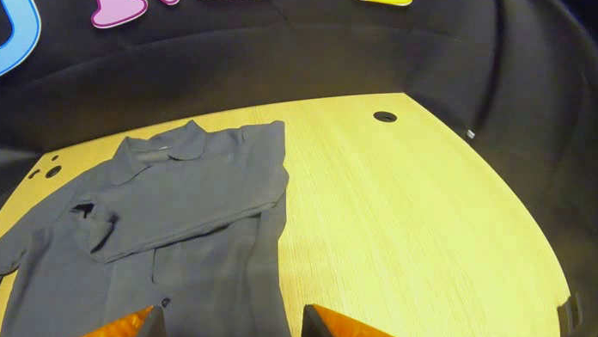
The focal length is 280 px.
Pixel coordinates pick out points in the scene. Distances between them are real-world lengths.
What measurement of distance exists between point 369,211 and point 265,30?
43.7cm

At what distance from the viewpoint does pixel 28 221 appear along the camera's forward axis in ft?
1.150

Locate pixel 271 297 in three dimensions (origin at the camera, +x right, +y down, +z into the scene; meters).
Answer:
(-0.023, 0.149, 0.255)

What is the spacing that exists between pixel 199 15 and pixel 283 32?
175 millimetres

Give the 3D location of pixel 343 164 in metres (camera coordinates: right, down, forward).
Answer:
(0.078, -0.008, 0.477)

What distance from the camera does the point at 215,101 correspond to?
63.2 centimetres

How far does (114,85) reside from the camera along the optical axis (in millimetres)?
498

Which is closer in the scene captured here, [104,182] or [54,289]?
[54,289]

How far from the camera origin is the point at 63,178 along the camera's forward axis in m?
0.479

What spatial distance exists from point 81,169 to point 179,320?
0.512 m

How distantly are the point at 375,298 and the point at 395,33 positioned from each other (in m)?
0.630

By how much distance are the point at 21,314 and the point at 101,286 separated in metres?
0.165

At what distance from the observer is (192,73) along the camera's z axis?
54.5 centimetres

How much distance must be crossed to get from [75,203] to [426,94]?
92.3 centimetres

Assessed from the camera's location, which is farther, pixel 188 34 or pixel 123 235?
pixel 188 34

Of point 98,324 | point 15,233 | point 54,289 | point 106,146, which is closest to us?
point 98,324

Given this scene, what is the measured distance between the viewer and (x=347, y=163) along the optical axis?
0.479 meters

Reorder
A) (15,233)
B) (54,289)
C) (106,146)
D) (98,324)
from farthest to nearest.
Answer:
(106,146), (15,233), (54,289), (98,324)

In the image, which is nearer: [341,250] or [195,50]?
[341,250]

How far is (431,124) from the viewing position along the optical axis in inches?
23.75

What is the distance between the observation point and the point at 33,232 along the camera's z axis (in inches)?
12.86

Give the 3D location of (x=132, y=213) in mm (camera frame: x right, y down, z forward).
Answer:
(-261, 79, 375)

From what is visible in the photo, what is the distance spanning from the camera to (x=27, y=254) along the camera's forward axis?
270 millimetres
